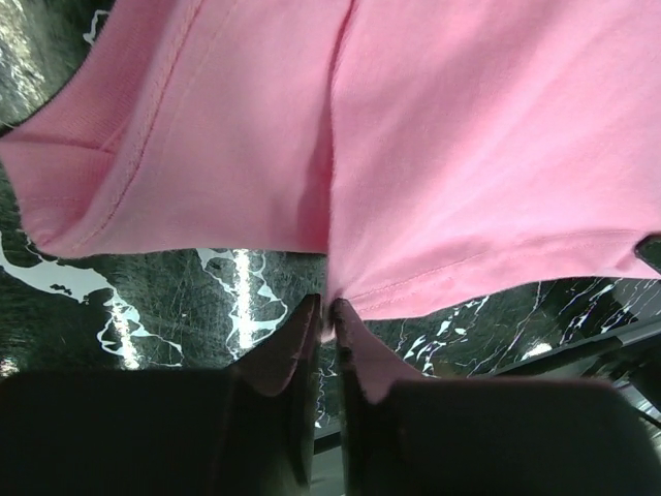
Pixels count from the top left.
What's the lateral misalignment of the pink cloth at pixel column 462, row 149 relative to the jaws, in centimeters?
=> 4.5 to the right
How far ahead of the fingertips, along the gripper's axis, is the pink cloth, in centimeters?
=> 3.1
